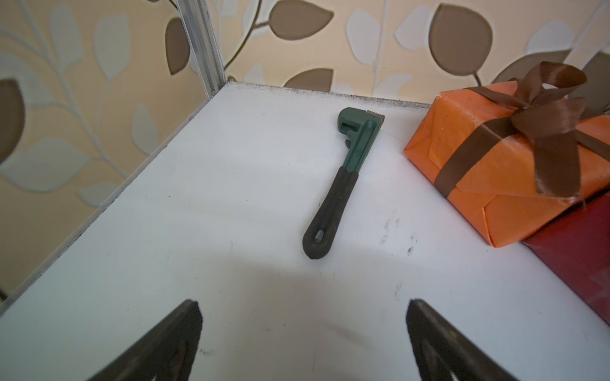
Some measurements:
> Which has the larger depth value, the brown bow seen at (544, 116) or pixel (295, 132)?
That's pixel (295, 132).
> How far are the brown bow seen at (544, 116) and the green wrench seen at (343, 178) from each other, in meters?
My estimate is 0.158 meters.
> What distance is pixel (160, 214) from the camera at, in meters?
It's about 0.228 meters away.
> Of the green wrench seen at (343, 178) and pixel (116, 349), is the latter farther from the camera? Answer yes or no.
No
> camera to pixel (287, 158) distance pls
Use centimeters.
28.3 centimeters or so.
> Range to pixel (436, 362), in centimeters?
That's 7.7 centimeters.
